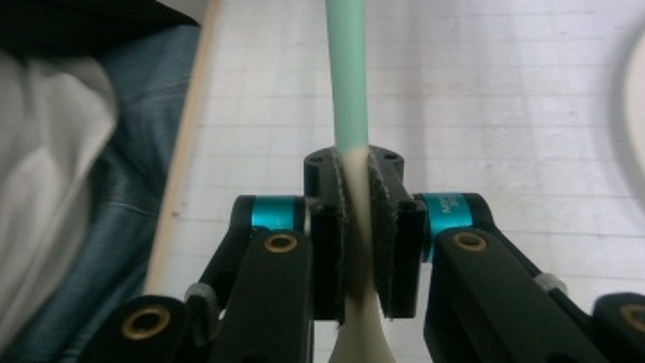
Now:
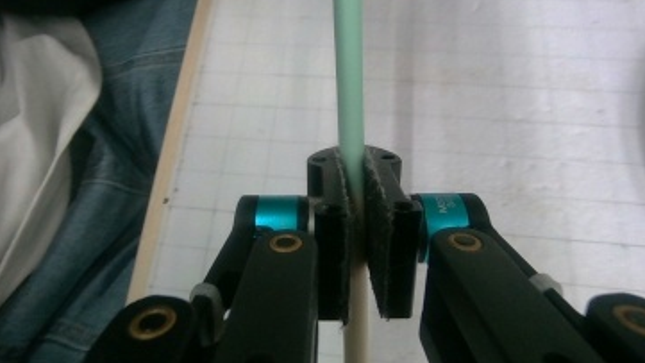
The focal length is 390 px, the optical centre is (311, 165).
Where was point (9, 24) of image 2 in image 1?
[34, 66]
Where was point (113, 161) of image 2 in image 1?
[127, 185]
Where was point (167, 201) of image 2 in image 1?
[175, 215]
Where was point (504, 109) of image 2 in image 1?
[483, 117]
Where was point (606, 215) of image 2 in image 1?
[583, 208]
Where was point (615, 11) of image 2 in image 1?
[581, 22]
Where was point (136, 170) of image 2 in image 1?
[149, 193]
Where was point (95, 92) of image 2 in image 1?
[110, 122]
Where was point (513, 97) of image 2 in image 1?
[490, 105]
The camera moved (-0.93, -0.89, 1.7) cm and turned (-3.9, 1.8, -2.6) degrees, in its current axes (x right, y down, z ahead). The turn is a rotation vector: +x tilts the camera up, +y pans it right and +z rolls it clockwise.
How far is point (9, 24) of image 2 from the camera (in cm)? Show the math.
Same point in image 1: (34, 66)
Lens distortion: small
Without the rotation = (34, 66) rotated by (3.9, -1.8, 2.6) degrees = (15, 21)
Shift in x = 15 - 9 = 6 px, too small to triangulate
Depth ≈ 29.3 cm
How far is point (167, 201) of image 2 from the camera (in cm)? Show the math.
Same point in image 1: (175, 215)
Lens distortion: small
Without the rotation = (175, 215) rotated by (3.9, -1.8, 2.6) degrees = (160, 182)
Shift in y = 182 - 201 = -19 px
Pixels from centre = 182 - 165 = 17 px
Depth = (focal length · move down - pixels from centre · move ahead) / shift = (390 · (-0.89) - 17 · 1.7) / (-19) = (-347.1 - 28.9) / (-19) = -376 / (-19) = 19.8 cm
